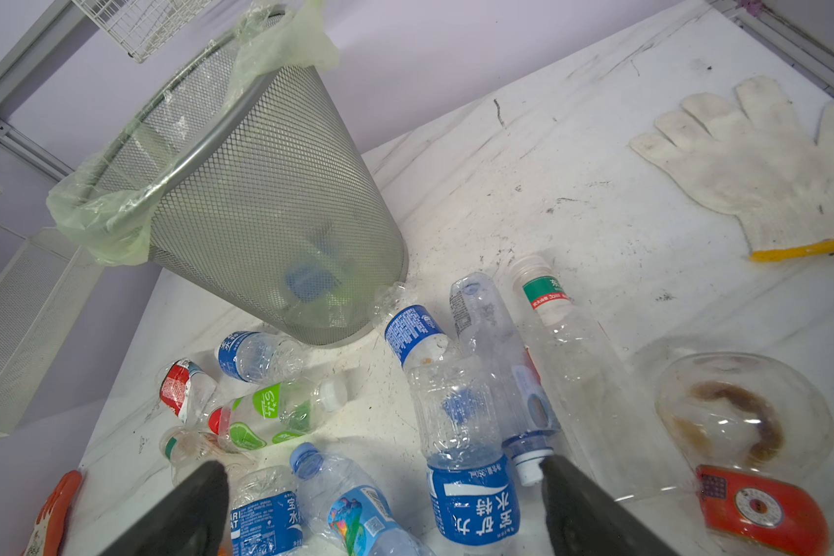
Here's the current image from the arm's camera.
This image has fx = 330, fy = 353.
Which direction, right or left, do you sweep the blue-labelled bottle near (475,506) to get it closer to the gripper, as the camera sees it? Left.
With x increasing toward the image's left edge, which of the blue-labelled bottle near (475,506) or the white glove near (750,166) has the larger x? The blue-labelled bottle.
